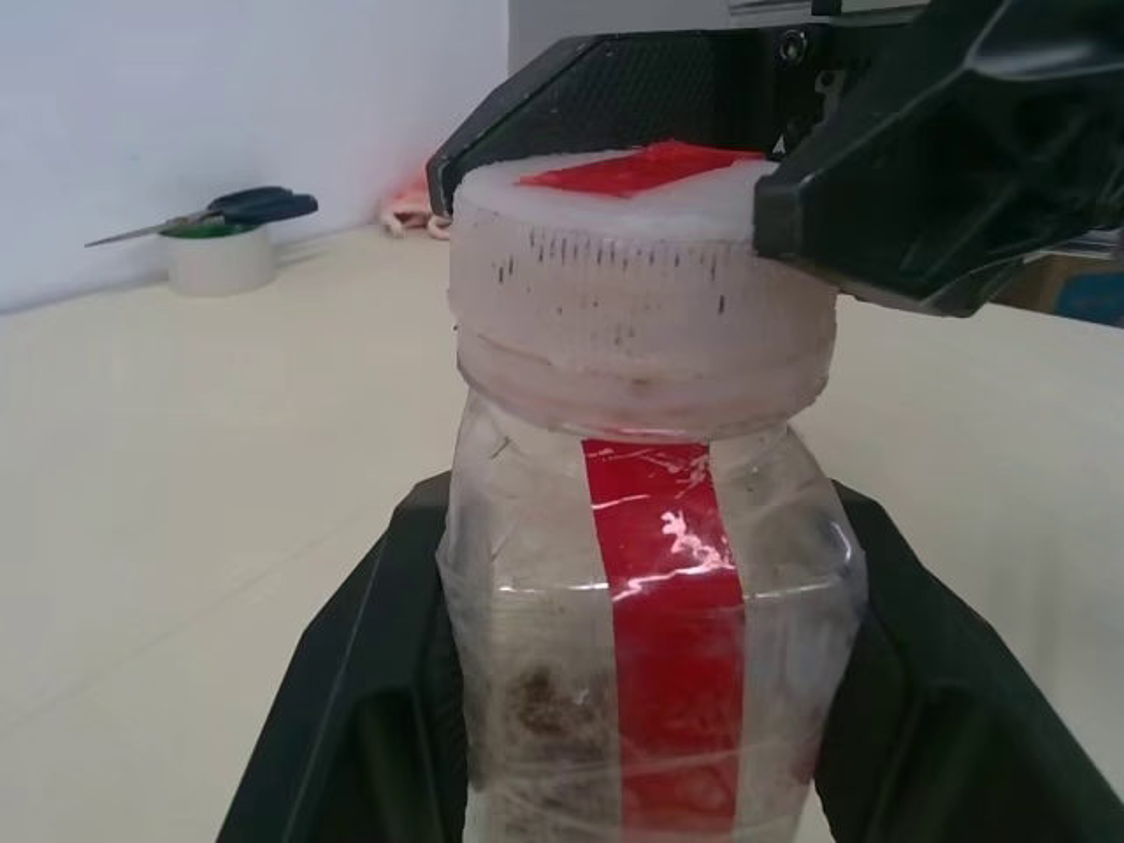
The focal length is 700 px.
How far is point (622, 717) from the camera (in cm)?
6.1
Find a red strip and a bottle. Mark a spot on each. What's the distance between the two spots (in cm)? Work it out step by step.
Red strip: pixel (661, 534), depth ≈ 5.9 cm
Bottle: pixel (654, 575), depth ≈ 5.8 cm
Offset in the image plane ≈ 0.3 cm
Depth offset = 5.9 - 5.8 = 0.1 cm
Total distance = √(offset in the image plane² + depth offset²) = √(0.3² + 0.1²) = 0.3 cm
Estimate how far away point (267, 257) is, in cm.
57.2
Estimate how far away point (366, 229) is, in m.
0.739
